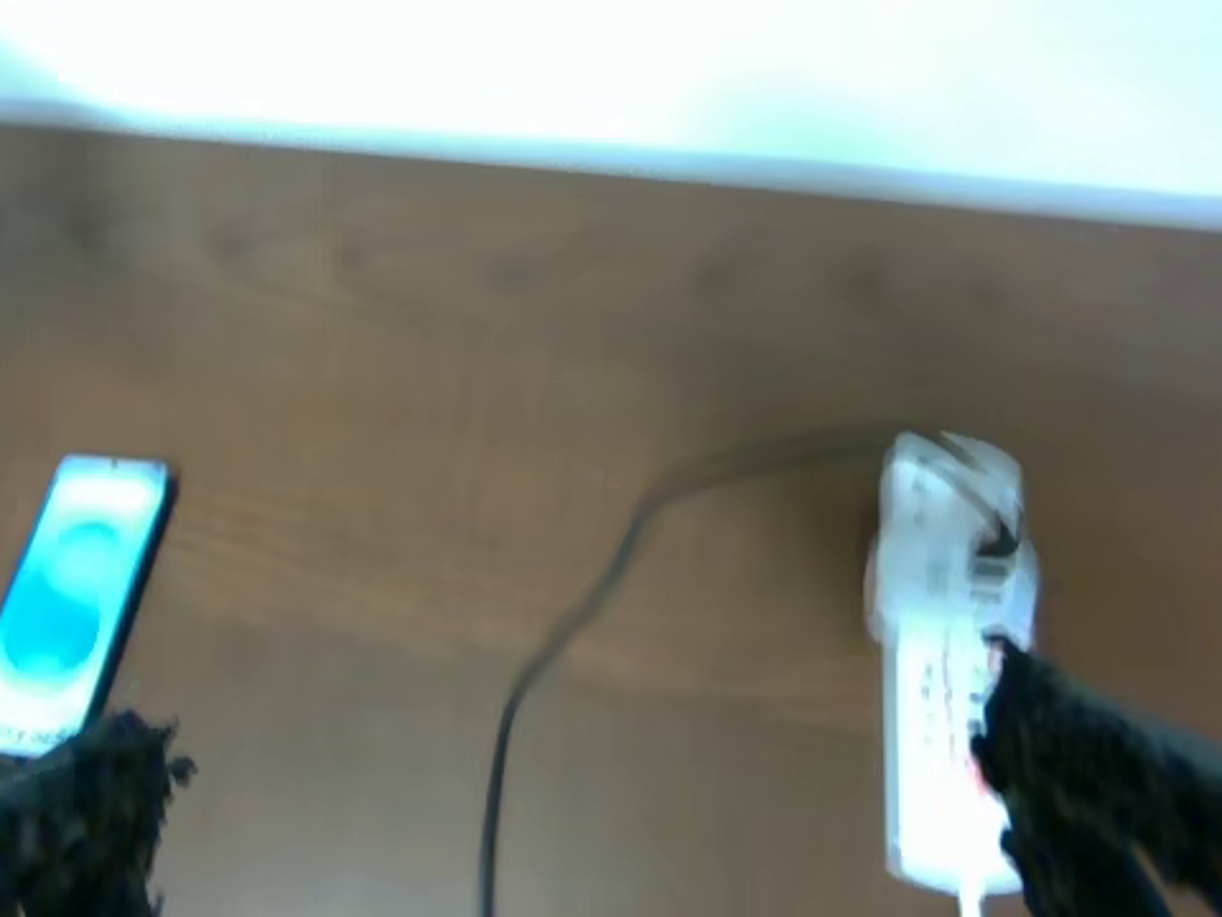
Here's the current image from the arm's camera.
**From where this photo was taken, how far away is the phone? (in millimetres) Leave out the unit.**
438

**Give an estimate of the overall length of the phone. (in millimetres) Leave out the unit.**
170

